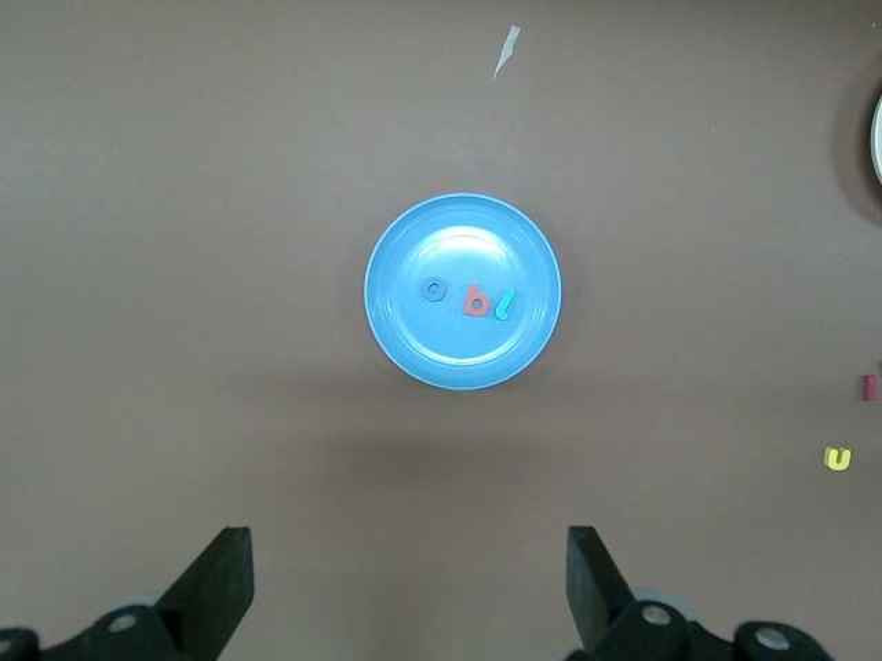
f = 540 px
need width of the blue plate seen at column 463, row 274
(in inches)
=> about 7.7 in
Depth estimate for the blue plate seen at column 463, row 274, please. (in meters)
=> about 0.549 m
